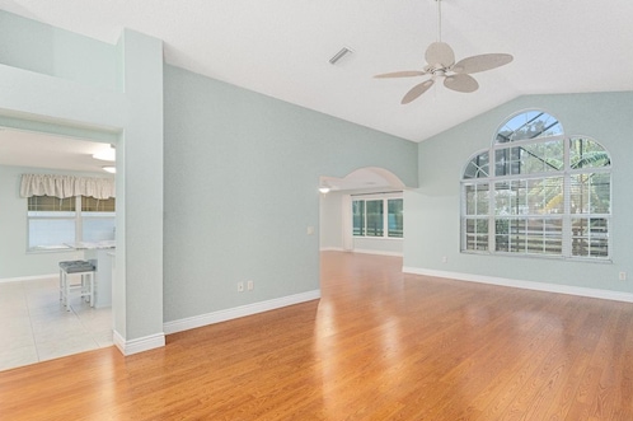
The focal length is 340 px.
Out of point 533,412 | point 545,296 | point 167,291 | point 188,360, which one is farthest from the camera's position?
point 545,296

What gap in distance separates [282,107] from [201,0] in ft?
6.27

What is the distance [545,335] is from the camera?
3.45m

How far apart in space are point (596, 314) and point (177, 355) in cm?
498

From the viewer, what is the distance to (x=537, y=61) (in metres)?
4.21

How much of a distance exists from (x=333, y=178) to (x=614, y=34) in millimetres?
3756

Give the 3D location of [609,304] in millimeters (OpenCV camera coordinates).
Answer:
(4210, 1353, 4597)

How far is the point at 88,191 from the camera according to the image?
25.9 ft

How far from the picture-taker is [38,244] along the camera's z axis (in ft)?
24.2

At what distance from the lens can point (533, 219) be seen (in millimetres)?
5854

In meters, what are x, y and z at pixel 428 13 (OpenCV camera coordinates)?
(1.12, -1.94, 3.36)

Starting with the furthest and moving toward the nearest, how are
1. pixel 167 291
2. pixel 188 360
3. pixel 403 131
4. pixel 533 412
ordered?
pixel 403 131 > pixel 167 291 > pixel 188 360 > pixel 533 412

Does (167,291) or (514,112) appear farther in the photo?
(514,112)

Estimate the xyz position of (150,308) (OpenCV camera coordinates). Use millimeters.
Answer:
(-1586, 948, 3341)

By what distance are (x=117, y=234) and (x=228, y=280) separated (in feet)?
4.29

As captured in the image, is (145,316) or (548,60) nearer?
(145,316)

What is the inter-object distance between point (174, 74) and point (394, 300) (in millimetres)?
4094

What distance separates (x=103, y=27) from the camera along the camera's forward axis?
319cm

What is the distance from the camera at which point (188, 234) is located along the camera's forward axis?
12.8 feet

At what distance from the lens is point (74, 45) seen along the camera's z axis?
3.24 metres

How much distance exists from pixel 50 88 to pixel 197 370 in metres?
2.58

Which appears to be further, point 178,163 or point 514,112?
point 514,112

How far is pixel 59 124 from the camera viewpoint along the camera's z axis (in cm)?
309
